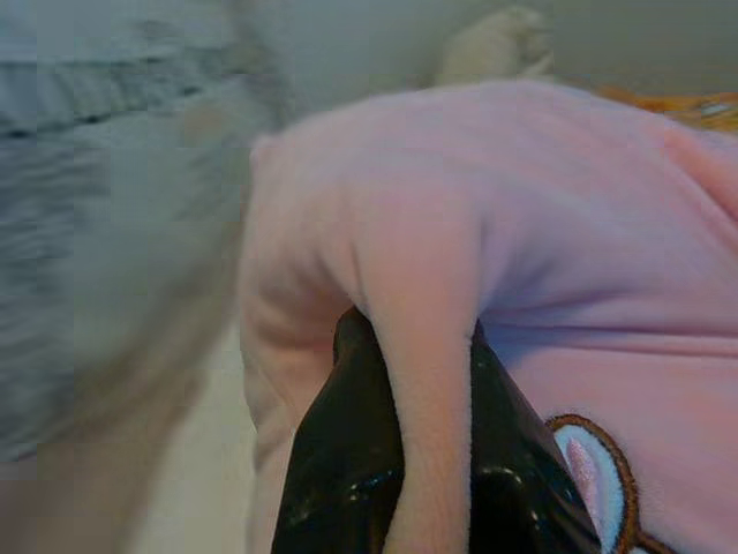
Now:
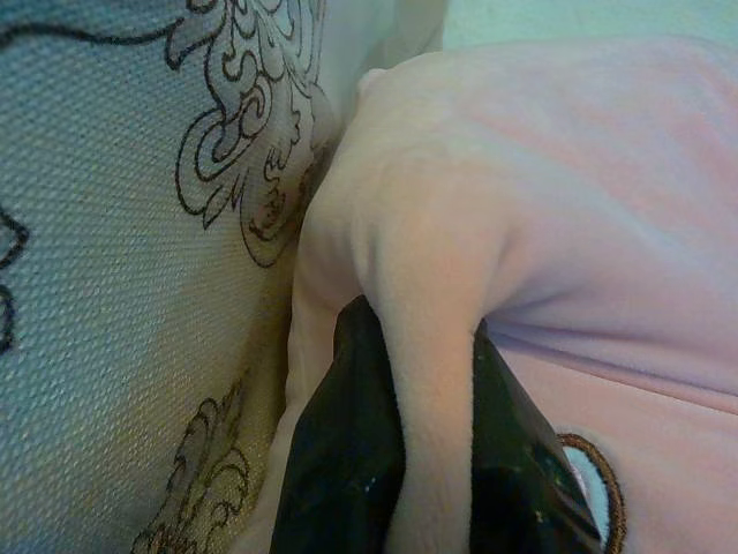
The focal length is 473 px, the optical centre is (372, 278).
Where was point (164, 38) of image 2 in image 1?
out of view
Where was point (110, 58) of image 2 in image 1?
out of view
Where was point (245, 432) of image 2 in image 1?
out of view
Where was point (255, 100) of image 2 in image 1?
out of view
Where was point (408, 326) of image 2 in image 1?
moved
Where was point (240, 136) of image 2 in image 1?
out of view
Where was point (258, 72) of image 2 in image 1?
out of view
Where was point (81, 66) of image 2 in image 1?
out of view
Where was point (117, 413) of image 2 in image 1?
out of view
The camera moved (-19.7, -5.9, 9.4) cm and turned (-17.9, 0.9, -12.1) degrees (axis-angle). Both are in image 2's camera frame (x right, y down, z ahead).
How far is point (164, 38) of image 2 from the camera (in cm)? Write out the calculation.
In image 1: out of view, so can't triangulate
Estimated depth ≈ 8.1 cm
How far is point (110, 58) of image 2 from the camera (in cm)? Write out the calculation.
In image 1: out of view, so can't triangulate
Estimated depth ≈ 7.3 cm
